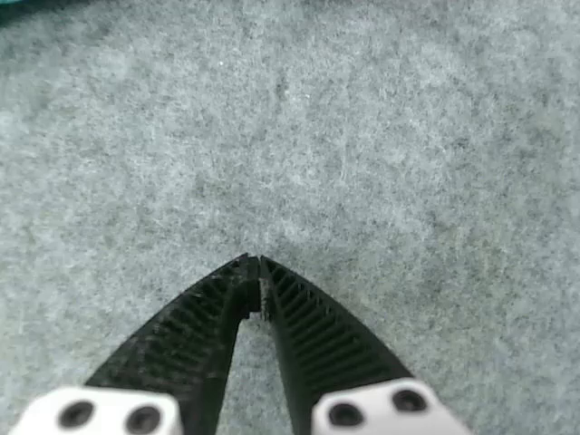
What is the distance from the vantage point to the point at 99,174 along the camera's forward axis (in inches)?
5.27

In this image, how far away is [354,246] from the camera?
5.36 inches

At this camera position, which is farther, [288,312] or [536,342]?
[536,342]

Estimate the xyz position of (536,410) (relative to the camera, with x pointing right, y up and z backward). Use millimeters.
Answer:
(85, -67, -139)

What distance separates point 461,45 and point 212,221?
0.103 meters

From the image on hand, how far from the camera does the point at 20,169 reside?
0.436ft

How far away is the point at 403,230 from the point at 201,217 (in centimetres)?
6.7

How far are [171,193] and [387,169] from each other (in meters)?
0.072

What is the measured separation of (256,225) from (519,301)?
0.093 meters

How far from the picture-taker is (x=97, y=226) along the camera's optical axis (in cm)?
13.3

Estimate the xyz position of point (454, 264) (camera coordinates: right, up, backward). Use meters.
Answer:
(0.057, -0.018, -0.138)

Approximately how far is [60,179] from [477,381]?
15.2cm

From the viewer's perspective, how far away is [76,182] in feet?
0.437

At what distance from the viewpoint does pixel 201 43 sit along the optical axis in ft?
0.446

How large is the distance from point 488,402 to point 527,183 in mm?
75

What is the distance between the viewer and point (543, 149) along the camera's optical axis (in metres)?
0.142

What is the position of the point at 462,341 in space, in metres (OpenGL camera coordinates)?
(0.059, -0.043, -0.138)

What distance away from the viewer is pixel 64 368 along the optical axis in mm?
131

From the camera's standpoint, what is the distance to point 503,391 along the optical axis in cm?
13.8

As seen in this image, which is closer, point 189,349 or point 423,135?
point 189,349
